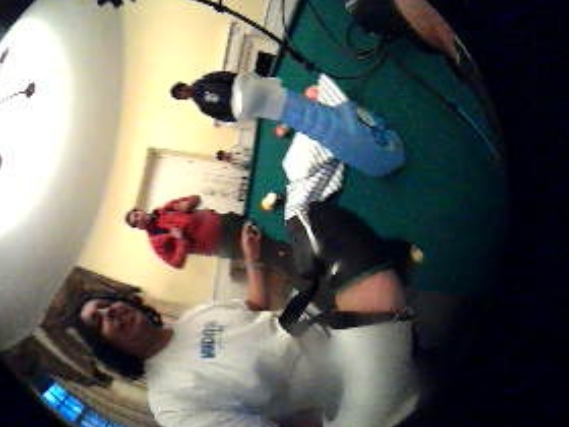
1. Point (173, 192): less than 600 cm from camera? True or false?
true
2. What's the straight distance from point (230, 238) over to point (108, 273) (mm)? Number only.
2672
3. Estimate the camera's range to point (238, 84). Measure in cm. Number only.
12.0
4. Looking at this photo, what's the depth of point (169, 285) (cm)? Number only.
195.1
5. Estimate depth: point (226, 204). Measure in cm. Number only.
293.0
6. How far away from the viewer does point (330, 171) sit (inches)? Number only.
12.9
